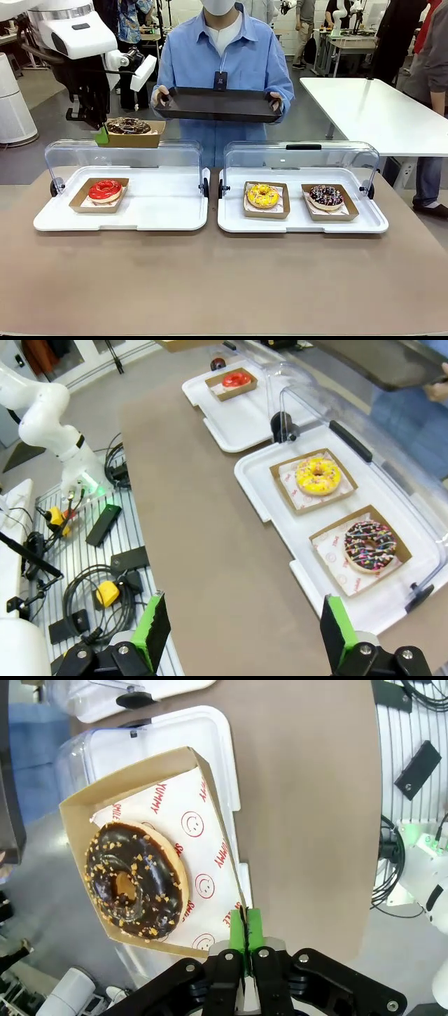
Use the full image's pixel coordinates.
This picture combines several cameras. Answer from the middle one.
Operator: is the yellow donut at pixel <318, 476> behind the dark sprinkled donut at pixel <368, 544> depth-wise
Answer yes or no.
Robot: yes
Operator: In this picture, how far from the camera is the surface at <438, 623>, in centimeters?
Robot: roughly 34.9 cm
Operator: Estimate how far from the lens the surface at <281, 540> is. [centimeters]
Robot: roughly 51.9 cm
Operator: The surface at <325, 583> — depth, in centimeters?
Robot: roughly 44.1 cm
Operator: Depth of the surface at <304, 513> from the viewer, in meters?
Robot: roughly 0.531 m
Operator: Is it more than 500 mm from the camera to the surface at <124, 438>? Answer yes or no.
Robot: yes
